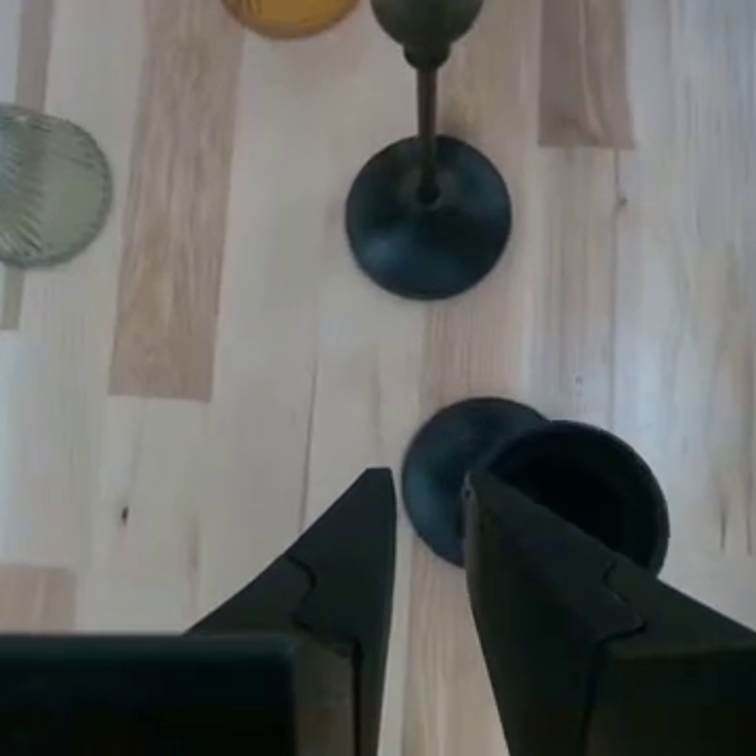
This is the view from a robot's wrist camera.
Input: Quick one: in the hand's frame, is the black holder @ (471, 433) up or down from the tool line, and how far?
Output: down by 5.1 centimeters
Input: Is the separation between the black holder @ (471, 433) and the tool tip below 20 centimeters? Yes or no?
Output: yes
